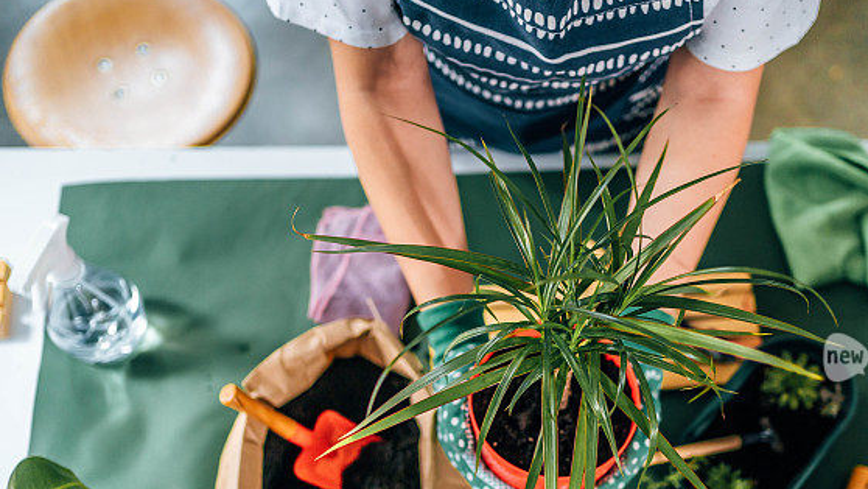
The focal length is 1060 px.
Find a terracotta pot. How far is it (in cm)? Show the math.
Location: (521, 474)
Edge pixels: (487, 466), (635, 425)
Span in pixels = sqrt((635 - 487)^2 + (466 - 425)^2) = 154 px
Actual span ≈ 10.8 cm
Distance from the camera = focal length * actual span / span in pixels = 1060 * 10.8 / 154 = 74.3 cm
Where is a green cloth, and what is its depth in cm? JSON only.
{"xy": [847, 212], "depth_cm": 104.7}
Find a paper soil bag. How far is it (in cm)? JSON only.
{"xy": [441, 488], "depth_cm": 90.1}
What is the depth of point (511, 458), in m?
0.761
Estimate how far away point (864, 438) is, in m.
0.988
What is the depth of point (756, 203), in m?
1.089
